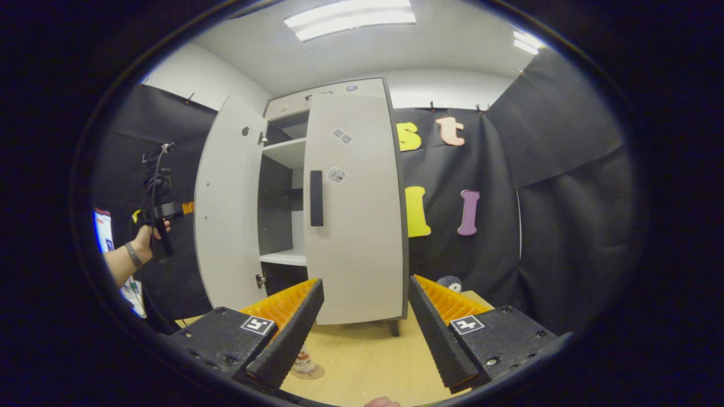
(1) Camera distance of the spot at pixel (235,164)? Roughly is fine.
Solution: 446 millimetres
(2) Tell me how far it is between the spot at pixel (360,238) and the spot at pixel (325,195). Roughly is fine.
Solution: 149 millimetres
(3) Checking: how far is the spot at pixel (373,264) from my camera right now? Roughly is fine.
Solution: 446 millimetres
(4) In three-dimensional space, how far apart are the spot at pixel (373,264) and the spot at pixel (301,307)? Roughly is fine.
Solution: 364 millimetres
